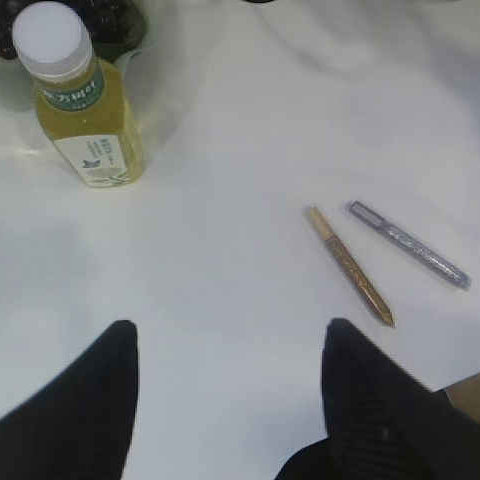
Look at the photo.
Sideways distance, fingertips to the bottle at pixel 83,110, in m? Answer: Left by 0.094 metres.
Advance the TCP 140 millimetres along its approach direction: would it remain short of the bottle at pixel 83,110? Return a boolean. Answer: True
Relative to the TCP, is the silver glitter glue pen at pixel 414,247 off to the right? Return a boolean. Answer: True
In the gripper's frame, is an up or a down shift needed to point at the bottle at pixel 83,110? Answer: Up.
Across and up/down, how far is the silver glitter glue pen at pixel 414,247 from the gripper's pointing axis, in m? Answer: Right by 0.174 metres and down by 0.113 metres.
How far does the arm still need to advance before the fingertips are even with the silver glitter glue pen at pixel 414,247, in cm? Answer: 32.1 centimetres.
